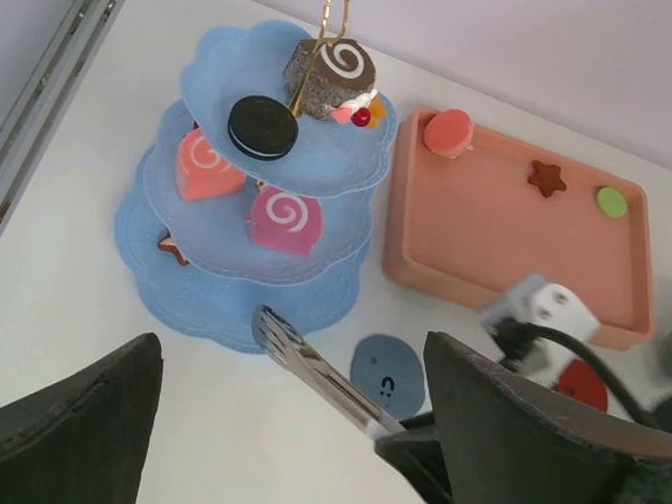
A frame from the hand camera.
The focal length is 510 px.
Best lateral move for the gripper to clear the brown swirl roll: left.
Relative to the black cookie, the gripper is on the right.
